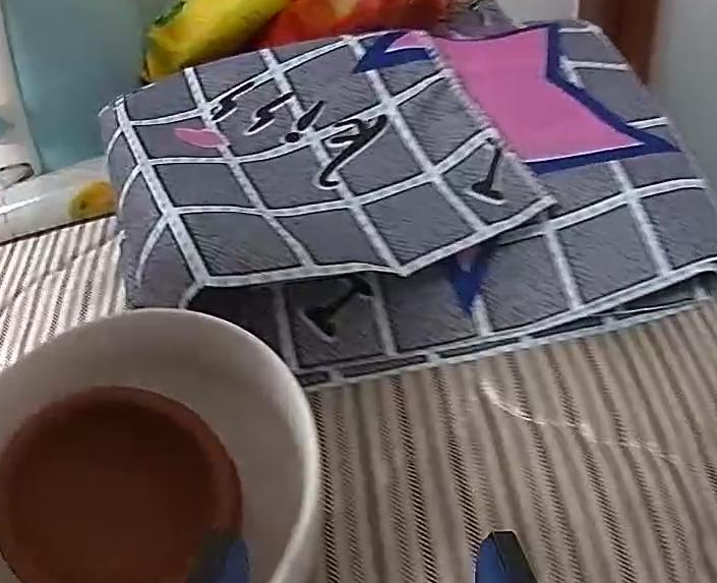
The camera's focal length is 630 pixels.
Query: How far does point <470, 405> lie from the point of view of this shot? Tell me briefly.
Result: Point <470, 405> lies at roughly 23.1 centimetres from the camera.
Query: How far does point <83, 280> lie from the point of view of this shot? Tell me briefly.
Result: Point <83, 280> lies at roughly 30.4 centimetres from the camera.
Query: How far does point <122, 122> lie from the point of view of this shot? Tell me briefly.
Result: Point <122, 122> lies at roughly 28.0 centimetres from the camera.
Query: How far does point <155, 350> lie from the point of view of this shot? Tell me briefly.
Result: Point <155, 350> lies at roughly 19.6 centimetres from the camera.
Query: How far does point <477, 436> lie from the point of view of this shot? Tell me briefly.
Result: Point <477, 436> lies at roughly 22.1 centimetres from the camera.
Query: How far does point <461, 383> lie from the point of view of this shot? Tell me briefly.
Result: Point <461, 383> lies at roughly 24.0 centimetres from the camera.
